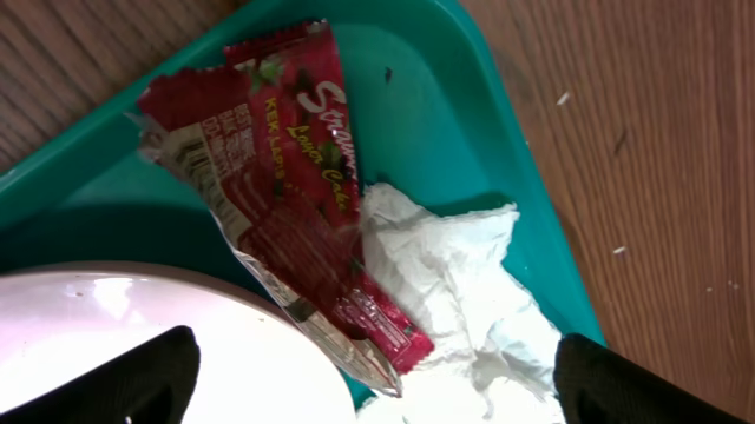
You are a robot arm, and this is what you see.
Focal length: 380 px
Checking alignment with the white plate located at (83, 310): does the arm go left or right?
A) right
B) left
B
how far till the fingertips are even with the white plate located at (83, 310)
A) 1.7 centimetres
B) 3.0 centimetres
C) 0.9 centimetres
B
